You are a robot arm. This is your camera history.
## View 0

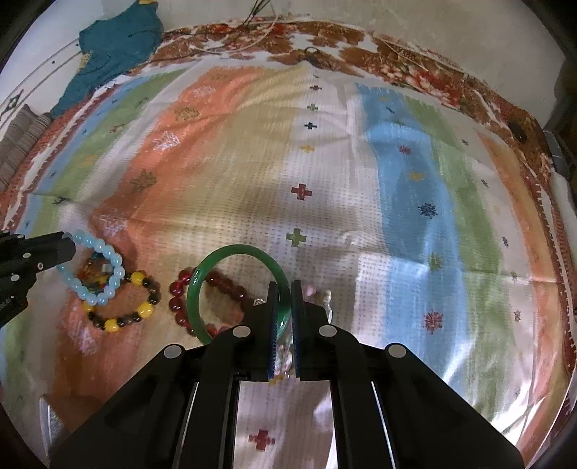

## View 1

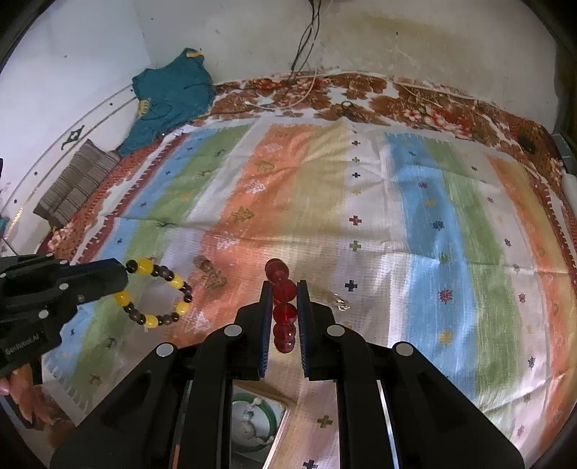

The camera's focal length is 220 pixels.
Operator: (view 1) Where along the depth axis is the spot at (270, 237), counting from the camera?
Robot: Roughly 13.0 inches.
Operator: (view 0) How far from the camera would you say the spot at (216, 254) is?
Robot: Roughly 5.6 inches.
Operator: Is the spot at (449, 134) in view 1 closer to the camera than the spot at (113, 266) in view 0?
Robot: No.
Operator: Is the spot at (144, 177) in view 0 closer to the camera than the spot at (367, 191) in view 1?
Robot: Yes.
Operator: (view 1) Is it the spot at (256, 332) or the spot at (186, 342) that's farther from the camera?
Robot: The spot at (186, 342).
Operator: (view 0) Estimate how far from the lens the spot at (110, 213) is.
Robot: Roughly 7.2 inches.
